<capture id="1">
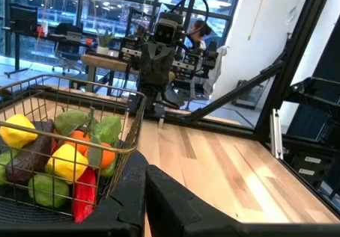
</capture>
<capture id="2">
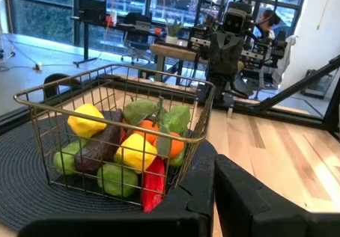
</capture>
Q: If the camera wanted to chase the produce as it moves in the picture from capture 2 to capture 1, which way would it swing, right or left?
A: Left.
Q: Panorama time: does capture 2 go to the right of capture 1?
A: No.
